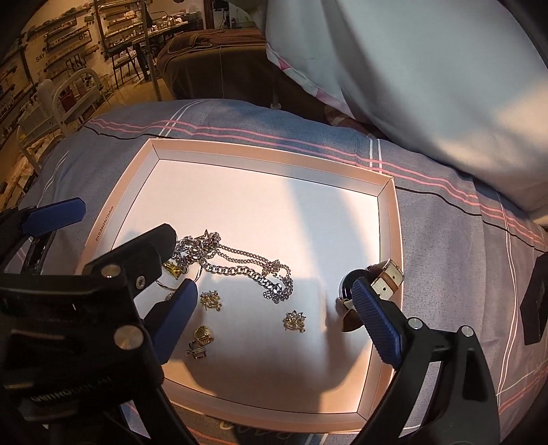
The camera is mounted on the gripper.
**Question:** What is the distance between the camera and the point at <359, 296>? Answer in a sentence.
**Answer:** In camera coordinates, the point at <359, 296> has a depth of 9.6 cm.

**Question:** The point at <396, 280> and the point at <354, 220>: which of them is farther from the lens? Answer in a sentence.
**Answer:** When the point at <396, 280> and the point at <354, 220> are compared by camera distance, the farther is the point at <354, 220>.

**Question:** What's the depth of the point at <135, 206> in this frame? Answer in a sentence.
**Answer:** The picture puts the point at <135, 206> at a depth of 21.5 cm.

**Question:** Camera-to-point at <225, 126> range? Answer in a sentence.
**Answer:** Seen from the camera, the point at <225, 126> lies at a depth of 28.0 cm.

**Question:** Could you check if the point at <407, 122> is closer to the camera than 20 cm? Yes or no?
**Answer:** no

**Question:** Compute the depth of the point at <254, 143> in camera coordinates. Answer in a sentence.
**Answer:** Relative to the camera, the point at <254, 143> sits at a depth of 26.2 cm.

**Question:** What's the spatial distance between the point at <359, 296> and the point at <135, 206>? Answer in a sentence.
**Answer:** The direct distance between the point at <359, 296> and the point at <135, 206> works out to 24.8 cm.

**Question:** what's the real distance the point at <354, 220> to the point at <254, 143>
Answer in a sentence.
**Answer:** distance from the point at <354, 220> to the point at <254, 143> is roughly 15.8 cm

